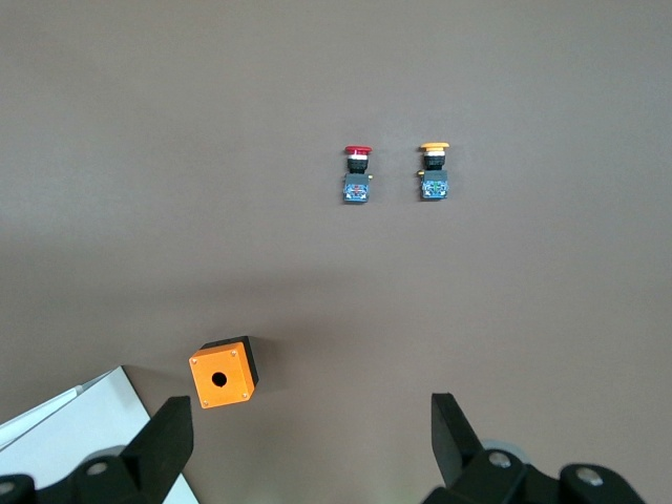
1. how far is it the spot at pixel [564, 79] to the spot at pixel [565, 155]
A. 1.3 centimeters
B. 10.6 centimeters
C. 2.6 centimeters
D. 5.2 centimeters
B. 10.6 centimeters
2. The spot at pixel [249, 256] is how far from the spot at pixel [428, 63]?
A. 38.0 centimeters
B. 26.9 centimeters
A. 38.0 centimeters
3. What depth does the camera see the spot at pixel [565, 155] at?
A. 121.0 centimeters
B. 27.7 centimeters
C. 57.9 centimeters
C. 57.9 centimeters
